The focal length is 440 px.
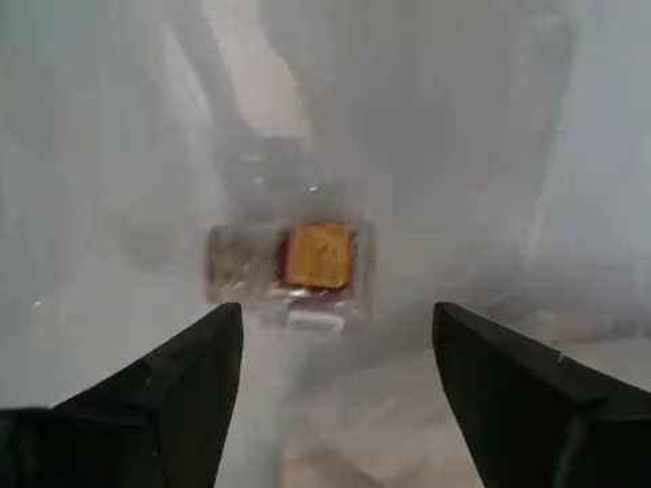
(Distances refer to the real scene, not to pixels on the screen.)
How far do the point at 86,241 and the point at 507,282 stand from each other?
178 mm

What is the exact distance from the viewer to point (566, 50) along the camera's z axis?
0.16m

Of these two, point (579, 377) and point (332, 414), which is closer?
point (579, 377)

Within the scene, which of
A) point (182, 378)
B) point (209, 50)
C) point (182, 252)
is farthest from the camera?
point (182, 252)

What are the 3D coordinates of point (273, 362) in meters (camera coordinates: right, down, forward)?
(-0.024, 0.054, 0.199)

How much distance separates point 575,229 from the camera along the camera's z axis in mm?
177

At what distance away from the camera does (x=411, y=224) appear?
0.584ft

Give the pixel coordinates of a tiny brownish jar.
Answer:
(290, 260)

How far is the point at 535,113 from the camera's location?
0.541 feet

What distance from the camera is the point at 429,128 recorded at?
0.17m

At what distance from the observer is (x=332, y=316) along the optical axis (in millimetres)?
191

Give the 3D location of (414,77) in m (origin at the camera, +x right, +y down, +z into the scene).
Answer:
(0.032, -0.061, 0.162)

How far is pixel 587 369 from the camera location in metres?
0.07

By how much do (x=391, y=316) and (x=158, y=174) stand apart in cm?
11.4

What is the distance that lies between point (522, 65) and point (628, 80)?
0.123 ft

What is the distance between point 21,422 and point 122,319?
0.575ft

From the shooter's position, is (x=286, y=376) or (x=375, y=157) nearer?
(x=375, y=157)

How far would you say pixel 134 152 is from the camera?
17.2 centimetres
